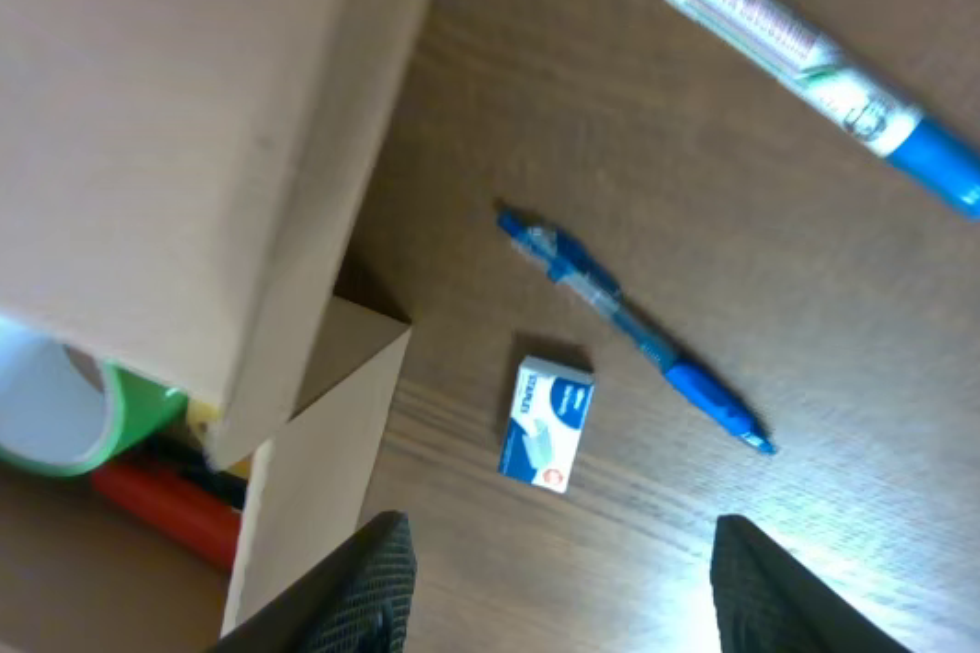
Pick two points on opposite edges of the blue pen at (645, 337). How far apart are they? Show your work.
Actual span ~ 13.4 cm
Edge pixels: (525, 223), (769, 453)
Span in pixels = sqrt((769 - 525)**2 + (453 - 223)**2) = 335 px
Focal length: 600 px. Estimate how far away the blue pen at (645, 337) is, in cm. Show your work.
Distance from the camera = focal length * actual span / span in pixels = 600 * 13.4 / 335 = 24.0 cm
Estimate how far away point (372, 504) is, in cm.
29.1
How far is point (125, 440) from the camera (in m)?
0.244
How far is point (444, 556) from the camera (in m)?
0.294
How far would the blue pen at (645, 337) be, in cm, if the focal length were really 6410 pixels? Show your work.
Distance from the camera = focal length * actual span / span in pixels = 6410 * 13.4 / 335 = 256.4 cm
